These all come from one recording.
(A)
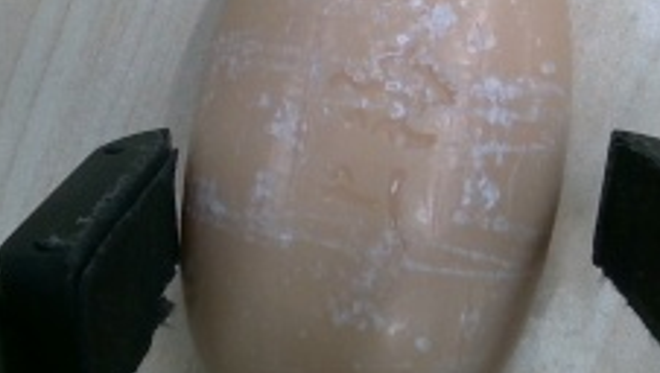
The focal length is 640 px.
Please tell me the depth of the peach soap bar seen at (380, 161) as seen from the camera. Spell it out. Eighty-eight millimetres
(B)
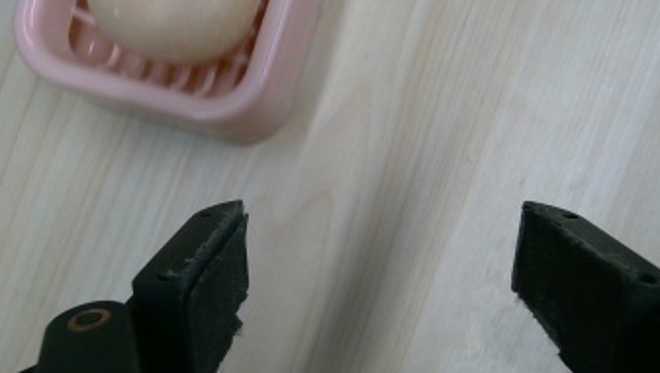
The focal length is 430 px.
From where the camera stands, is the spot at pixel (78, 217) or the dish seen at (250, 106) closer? The dish seen at (250, 106)
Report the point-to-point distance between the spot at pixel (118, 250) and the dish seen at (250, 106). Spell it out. Eighty-one millimetres
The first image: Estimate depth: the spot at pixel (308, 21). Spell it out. Eighty-eight millimetres
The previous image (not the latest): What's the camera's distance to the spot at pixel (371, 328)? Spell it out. Ninety-one millimetres
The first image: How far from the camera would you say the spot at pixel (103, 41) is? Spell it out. One hundred sixteen millimetres
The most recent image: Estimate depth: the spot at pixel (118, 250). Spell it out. One hundred sixty-three millimetres
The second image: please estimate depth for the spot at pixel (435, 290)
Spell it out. One hundred fifty-three millimetres
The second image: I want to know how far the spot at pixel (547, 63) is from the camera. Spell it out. One hundred fifty-four millimetres
